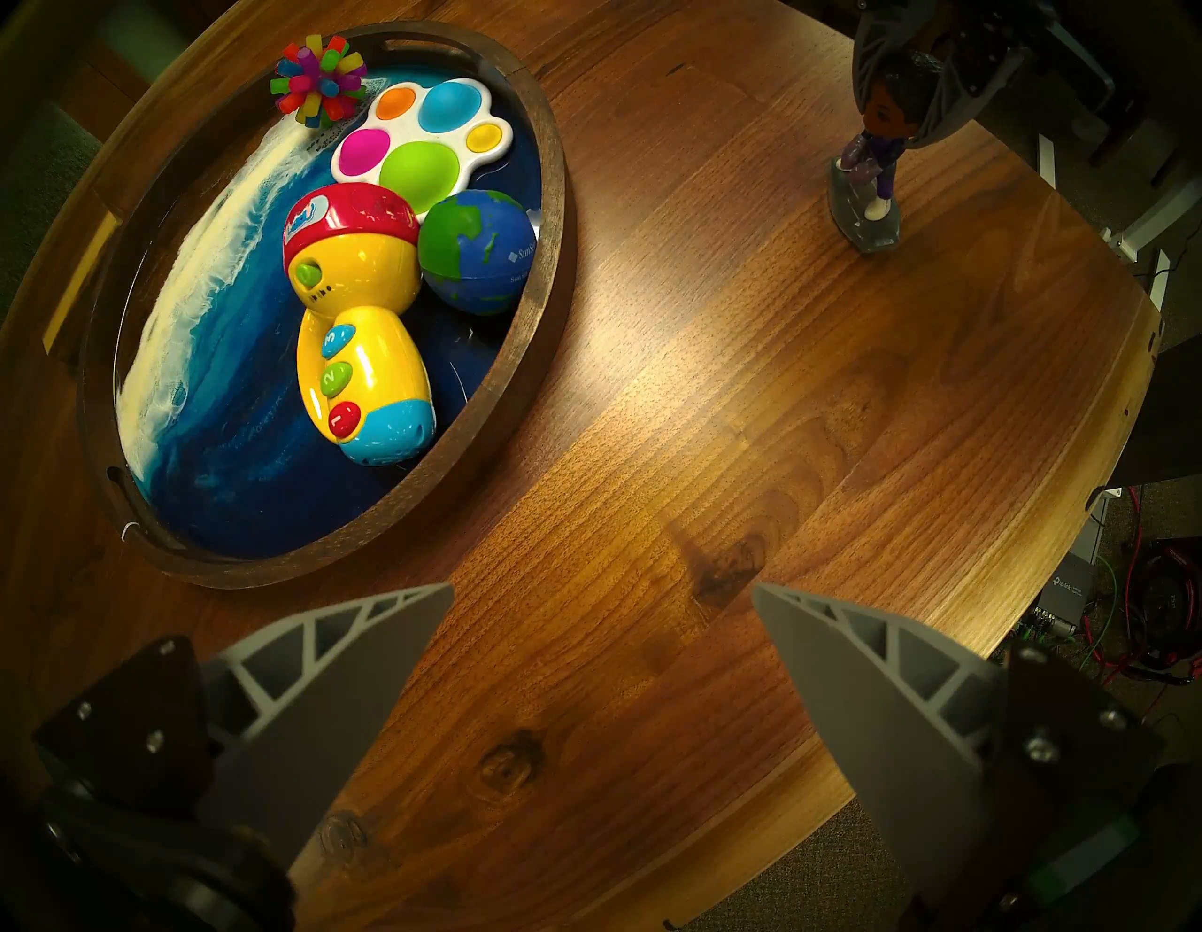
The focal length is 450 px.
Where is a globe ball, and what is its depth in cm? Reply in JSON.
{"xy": [479, 249], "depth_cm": 21.2}
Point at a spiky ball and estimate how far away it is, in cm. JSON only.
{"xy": [319, 81], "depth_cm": 26.3}
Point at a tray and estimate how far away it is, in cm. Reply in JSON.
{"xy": [546, 196], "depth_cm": 23.7}
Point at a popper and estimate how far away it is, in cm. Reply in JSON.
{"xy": [423, 140], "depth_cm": 28.5}
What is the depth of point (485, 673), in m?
0.257
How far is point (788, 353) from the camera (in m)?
0.258
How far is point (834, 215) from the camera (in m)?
0.255
